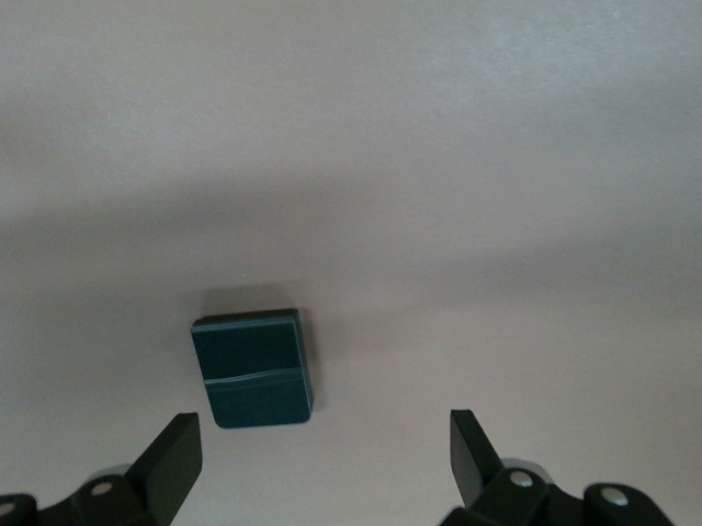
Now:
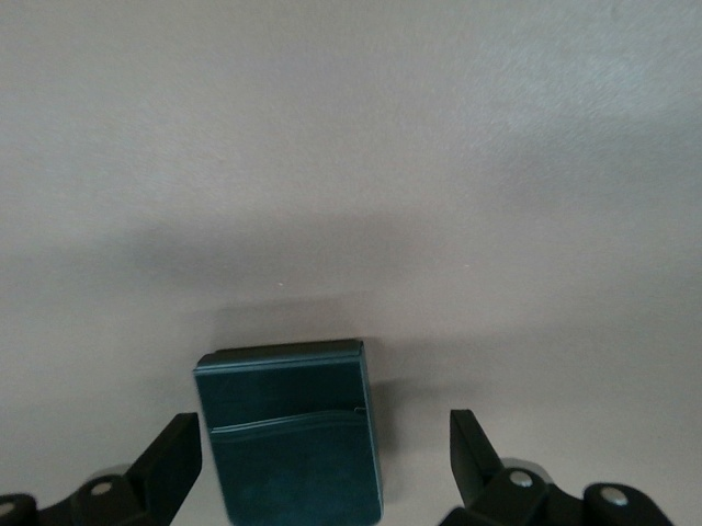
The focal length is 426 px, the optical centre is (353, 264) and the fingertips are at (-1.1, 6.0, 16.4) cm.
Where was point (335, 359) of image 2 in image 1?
[279, 321]
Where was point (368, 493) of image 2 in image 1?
[301, 402]
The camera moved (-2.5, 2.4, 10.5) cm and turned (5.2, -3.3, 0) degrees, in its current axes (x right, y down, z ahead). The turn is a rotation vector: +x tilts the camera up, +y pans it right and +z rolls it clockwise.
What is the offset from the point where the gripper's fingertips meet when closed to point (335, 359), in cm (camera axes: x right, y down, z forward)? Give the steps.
Same point in image 1: (279, 321)
Lens distortion: small
Without the rotation = (279, 321) rotated by (-5.2, 3.3, 0) degrees = (303, 360)
Shift in x = 303 − 335 = -32 px
Pixels from centre = 303 − 353 = -50 px
Depth = (focal length × move right − pixels from centre × move ahead) / shift = (426 × (-2.5) − (-50) × 10.5) / (-32) = (-1065 − (-525)) / (-32) = -540 / (-32) = 16.9 cm
Right of the camera = (x − centre x) × depth / focal length = (335 − 353) × 16.9 / 426 = -0.7 cm
Down from the camera = (y − centre y) × depth / focal length = (359 − 264) × 16.9 / 426 = 3.8 cm
From the fingertips = (right, down, depth) − fingertips = (-0.7, 3.8, 16.9) − (-1.1, 6.0, 16.4) = (0.4, -2.2, 0.5) cm
Between the fingers? no
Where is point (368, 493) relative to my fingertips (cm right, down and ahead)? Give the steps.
Same point in image 1: (301, 402)
Lens distortion: small
Without the rotation = (301, 402) rotated by (-5.2, 3.3, 0) degrees = (324, 445)
Shift in y = 445 − 493 = -48 px
Pixels from centre = 445 − 264 = 181 px
Depth = (focal length × move down − pixels from centre × move ahead) / shift = (426 × 2.4 − 181 × 10.5) / (-48) = (1022.4 − 1900.5) / (-48) = -878.1 / (-48) = 18.3 cm
Right of the camera = (x − centre x) × depth / focal length = (368 − 353) × 18.3 / 426 = 0.6 cm
Down from the camera = (y − centre y) × depth / focal length = (493 − 264) × 18.3 / 426 = 9.8 cm
From the fingertips = (right, down, depth) − fingertips = (0.6, 9.8, 18.3) − (-1.1, 6.0, 16.4) = (1.7, 3.8, 1.9) cm
Between the fingers? no
